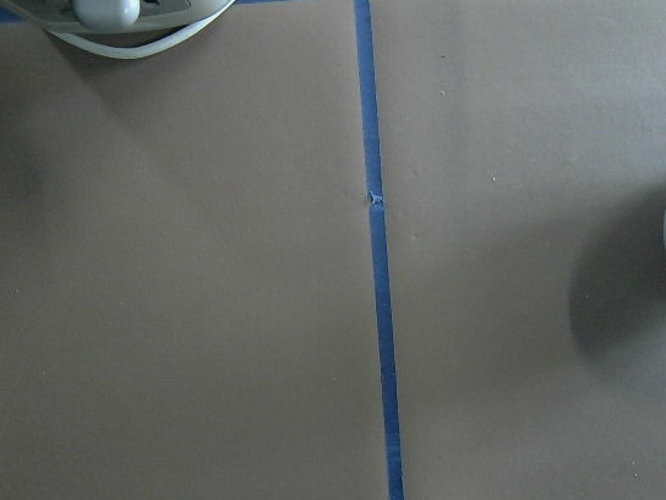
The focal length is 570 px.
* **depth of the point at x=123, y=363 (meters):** 0.372
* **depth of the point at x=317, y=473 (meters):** 0.380
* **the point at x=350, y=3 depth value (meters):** 0.354
